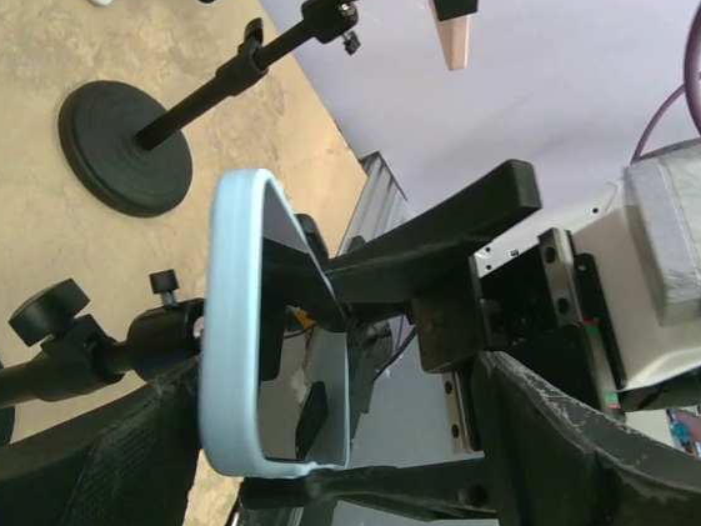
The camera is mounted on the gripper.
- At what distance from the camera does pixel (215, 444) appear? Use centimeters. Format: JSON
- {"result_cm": 11.1}
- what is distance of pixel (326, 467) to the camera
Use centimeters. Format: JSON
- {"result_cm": 18.9}
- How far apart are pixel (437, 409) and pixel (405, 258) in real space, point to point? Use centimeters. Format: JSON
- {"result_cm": 61.3}
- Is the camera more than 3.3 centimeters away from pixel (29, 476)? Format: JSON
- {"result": true}
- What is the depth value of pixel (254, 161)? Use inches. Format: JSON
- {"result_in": 23.3}
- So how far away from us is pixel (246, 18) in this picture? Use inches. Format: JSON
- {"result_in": 25.9}
